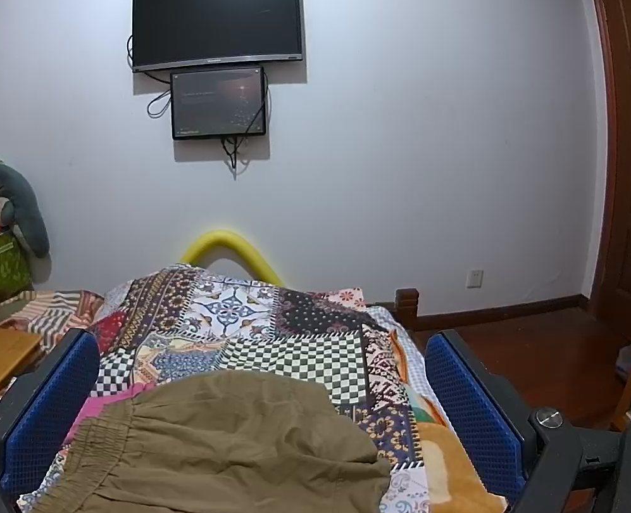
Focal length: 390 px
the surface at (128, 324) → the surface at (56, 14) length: 163 centimeters
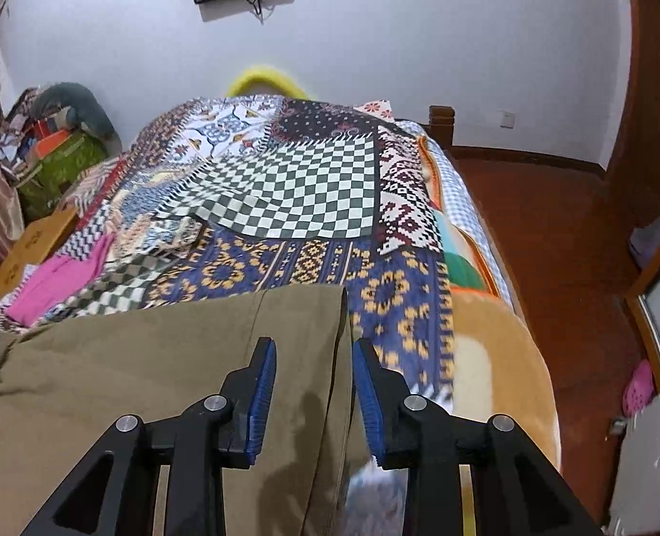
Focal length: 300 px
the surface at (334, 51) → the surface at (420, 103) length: 48 centimeters
